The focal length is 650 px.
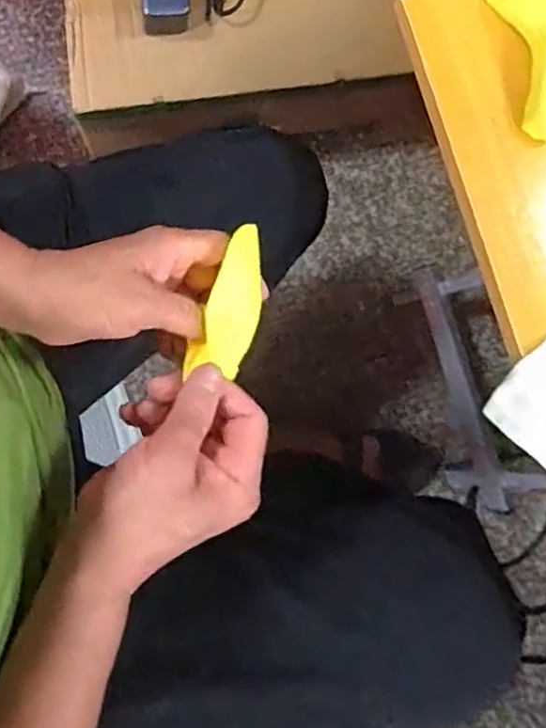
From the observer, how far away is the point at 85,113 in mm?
672

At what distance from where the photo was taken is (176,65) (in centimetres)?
68.2

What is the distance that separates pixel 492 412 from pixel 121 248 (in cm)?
23.9

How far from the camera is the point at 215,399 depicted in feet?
1.146

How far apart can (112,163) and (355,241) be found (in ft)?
1.188

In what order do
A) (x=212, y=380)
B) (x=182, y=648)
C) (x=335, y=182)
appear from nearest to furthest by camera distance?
(x=212, y=380) → (x=182, y=648) → (x=335, y=182)

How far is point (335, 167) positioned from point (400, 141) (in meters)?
0.102

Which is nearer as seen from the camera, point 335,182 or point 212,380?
point 212,380

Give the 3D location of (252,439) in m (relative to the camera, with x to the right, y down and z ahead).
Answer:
(-0.013, 0.035, 0.351)

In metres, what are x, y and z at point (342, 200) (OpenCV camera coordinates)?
(0.095, -0.230, 0.903)

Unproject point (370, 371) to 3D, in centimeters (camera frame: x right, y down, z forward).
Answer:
(12.1, -0.1, 91.3)

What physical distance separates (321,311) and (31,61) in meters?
0.545

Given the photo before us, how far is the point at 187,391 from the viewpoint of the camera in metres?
0.342

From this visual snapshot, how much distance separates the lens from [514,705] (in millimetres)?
954

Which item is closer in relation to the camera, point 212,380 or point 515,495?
point 212,380

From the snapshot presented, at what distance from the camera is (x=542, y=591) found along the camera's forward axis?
94.1 centimetres

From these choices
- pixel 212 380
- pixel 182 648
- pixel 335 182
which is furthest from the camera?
pixel 335 182

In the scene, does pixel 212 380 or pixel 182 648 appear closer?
pixel 212 380

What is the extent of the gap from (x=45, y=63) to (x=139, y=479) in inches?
29.15

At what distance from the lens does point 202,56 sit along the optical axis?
0.690 m

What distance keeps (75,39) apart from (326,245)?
0.429 metres

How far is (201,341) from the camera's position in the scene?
1.194 feet

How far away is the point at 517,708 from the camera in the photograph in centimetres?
95.3
